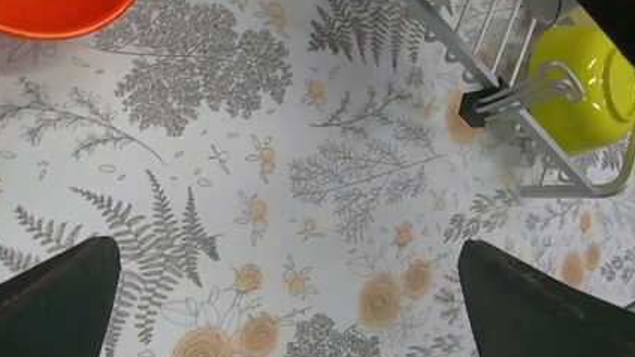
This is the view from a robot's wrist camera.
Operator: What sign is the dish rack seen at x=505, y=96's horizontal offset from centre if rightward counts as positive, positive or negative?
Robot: positive
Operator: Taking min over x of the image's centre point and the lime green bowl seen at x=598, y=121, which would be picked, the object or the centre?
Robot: the centre
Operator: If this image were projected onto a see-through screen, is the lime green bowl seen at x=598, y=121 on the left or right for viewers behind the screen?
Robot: left
